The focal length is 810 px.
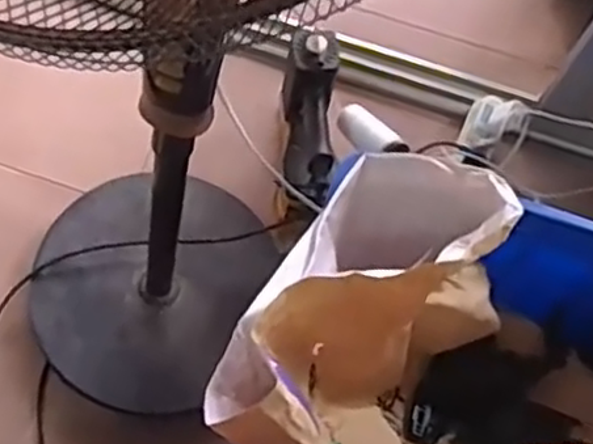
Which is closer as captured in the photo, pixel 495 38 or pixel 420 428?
pixel 420 428

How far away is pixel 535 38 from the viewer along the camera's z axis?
1.447m

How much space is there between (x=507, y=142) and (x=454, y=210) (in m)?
0.381

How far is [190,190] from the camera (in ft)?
3.706

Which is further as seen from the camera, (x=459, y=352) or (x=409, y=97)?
(x=409, y=97)

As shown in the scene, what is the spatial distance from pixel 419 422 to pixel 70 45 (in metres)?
0.715

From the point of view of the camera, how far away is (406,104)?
1.301 m

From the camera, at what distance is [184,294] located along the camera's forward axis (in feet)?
3.711

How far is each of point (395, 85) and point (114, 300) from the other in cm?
55.5

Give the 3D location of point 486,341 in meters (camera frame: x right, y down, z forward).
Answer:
(0.240, 0.153, 1.055)

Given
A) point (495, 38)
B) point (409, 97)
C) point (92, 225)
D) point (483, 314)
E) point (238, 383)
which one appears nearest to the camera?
point (238, 383)

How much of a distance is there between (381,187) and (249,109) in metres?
0.390

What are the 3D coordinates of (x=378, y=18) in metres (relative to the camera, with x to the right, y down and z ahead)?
(0.147, -0.369, 1.505)

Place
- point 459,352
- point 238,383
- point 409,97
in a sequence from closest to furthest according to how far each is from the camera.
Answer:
point 238,383 < point 459,352 < point 409,97

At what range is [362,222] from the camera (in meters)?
0.959

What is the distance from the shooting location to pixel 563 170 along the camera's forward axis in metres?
1.274

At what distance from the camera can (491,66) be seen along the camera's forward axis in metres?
1.488

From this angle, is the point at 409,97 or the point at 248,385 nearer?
the point at 248,385

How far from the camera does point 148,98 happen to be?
2.398ft

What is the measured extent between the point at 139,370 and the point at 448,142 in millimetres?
595

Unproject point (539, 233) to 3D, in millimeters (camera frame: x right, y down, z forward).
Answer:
(283, 14, 980)

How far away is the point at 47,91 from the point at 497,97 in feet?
2.341

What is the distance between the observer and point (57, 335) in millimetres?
1087
